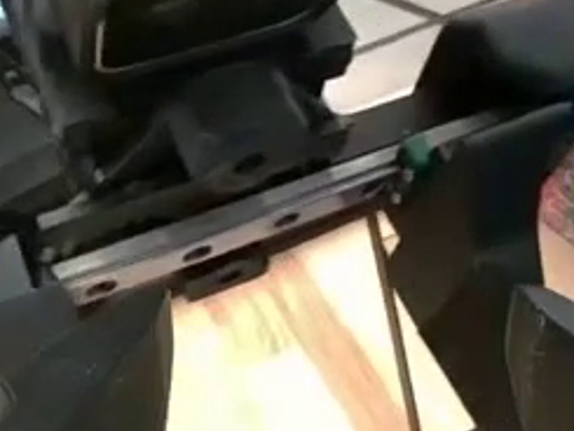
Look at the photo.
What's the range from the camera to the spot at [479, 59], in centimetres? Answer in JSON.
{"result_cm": 16.1}

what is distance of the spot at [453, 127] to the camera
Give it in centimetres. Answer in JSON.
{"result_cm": 16.9}

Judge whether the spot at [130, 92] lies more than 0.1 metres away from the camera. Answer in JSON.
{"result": true}

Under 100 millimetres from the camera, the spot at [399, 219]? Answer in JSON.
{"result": false}

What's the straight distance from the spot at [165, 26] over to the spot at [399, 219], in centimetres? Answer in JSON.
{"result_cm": 8.5}

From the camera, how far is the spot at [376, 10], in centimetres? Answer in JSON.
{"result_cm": 355.7}

